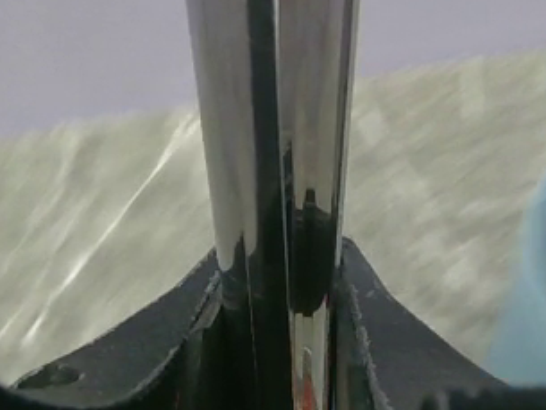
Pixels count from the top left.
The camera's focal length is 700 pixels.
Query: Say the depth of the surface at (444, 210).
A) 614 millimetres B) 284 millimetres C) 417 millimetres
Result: C)
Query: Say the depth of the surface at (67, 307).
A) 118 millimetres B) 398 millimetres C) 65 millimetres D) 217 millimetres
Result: B)
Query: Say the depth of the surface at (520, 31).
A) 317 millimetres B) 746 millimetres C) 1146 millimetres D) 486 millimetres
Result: D)
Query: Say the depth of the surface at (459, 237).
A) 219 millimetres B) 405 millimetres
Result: B)
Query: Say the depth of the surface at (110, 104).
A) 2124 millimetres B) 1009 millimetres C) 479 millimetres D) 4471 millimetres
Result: C)
